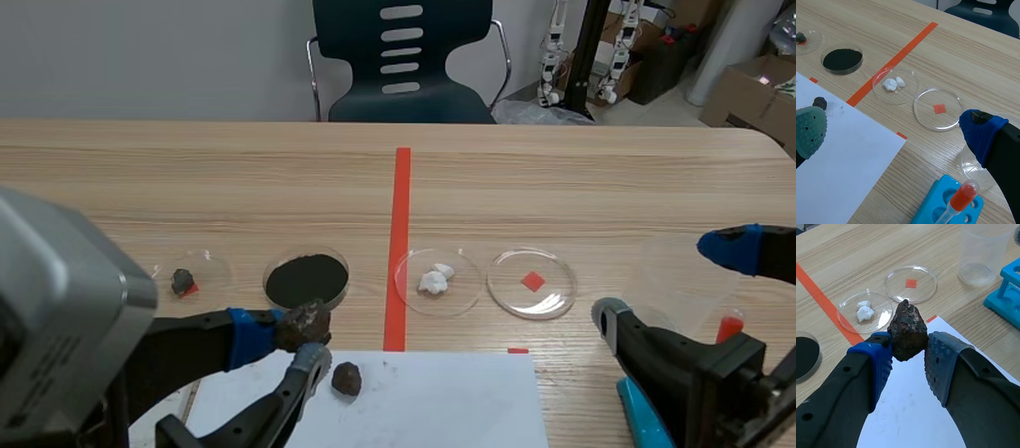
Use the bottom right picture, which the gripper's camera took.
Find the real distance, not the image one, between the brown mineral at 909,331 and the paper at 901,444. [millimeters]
It's about 189 mm.
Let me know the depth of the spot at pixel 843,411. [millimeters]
Its depth is about 85 mm.
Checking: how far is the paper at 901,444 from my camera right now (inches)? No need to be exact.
Approximately 11 in.
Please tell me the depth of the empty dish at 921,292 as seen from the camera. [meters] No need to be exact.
Depth: 0.43 m.
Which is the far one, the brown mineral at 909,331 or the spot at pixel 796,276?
The spot at pixel 796,276 is deeper.
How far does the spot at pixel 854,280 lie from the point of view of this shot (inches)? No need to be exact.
It's about 18 in away.
